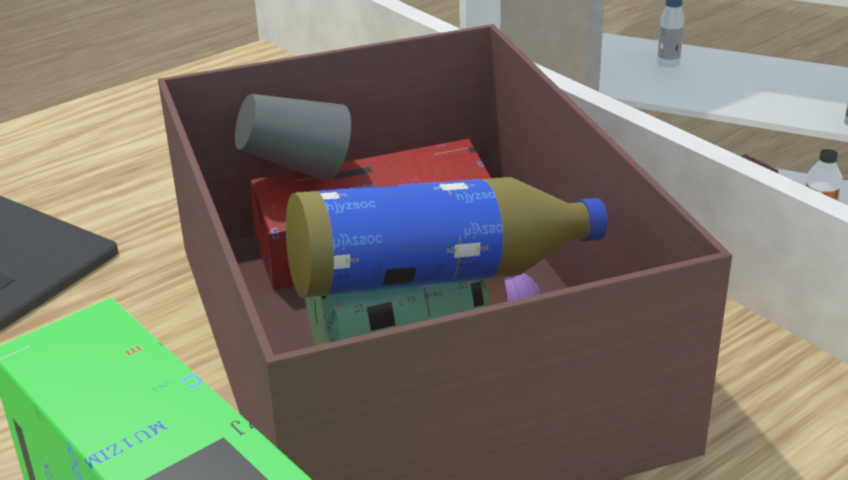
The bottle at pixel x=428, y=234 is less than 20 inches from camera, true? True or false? False
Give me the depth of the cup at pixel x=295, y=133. 38.2 inches
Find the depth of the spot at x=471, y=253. 31.4 inches
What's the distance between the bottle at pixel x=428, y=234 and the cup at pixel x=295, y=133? 9.1 inches
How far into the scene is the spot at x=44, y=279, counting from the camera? 40.9 inches
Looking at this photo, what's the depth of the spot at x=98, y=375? 19.4 inches
